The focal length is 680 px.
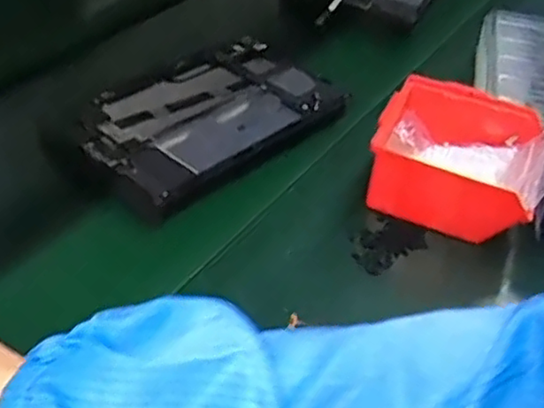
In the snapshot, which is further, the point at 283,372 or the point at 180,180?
the point at 180,180

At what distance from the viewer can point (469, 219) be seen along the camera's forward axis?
0.51m

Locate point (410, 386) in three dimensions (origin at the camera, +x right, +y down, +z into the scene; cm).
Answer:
(6.0, 7.8, 28.8)

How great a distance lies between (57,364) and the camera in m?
0.31

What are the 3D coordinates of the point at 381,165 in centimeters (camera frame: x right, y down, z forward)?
(8.4, -3.0, 51.4)

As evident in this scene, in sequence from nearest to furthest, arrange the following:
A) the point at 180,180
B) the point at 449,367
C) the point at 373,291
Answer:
the point at 449,367, the point at 373,291, the point at 180,180

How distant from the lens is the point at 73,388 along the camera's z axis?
29.6 cm

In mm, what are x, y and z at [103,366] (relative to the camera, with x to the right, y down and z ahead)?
(-73, 71, 303)

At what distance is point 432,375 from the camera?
0.29 meters

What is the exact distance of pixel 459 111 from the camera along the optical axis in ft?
1.91

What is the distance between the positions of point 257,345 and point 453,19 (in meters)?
0.53

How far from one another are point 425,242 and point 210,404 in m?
0.29

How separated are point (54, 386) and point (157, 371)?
0.145 feet

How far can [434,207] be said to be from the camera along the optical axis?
0.52 meters

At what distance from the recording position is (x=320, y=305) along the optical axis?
48.6 centimetres

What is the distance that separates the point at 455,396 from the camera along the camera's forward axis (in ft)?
0.91

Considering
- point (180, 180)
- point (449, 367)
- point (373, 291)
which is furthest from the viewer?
point (180, 180)

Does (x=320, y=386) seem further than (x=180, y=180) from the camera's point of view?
No

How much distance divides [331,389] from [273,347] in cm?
3.4

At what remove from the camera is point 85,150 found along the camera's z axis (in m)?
0.56

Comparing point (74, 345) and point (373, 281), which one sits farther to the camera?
point (373, 281)

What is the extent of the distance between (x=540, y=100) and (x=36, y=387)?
486mm

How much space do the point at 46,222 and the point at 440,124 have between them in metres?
0.94
